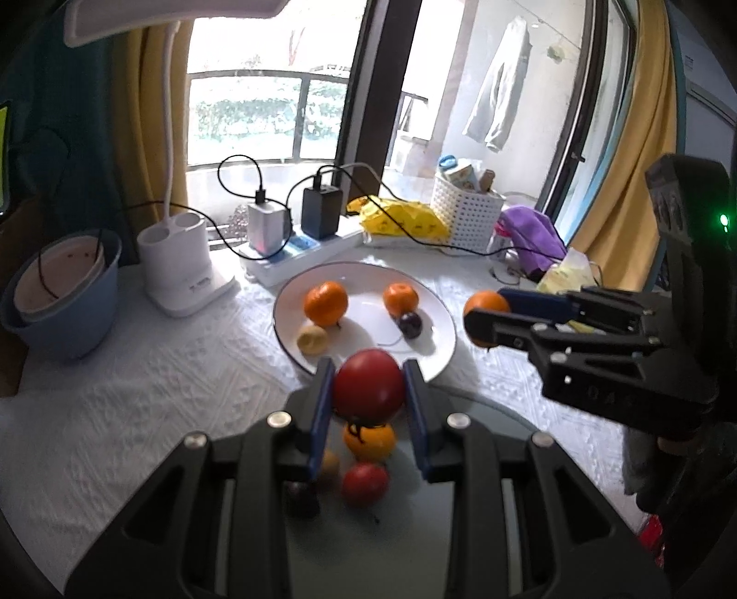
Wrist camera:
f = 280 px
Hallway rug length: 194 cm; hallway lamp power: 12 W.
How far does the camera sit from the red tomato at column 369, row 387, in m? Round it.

Approximately 0.10 m

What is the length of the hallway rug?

The hallway rug is 194 cm long.

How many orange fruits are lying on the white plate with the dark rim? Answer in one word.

Two

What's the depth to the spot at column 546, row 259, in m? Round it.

Approximately 0.43 m

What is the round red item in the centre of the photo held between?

It is held between the two jaws of the black gripper in the foreground.

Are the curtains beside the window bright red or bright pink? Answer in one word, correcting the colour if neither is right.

Yellow

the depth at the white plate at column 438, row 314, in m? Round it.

Approximately 0.30 m

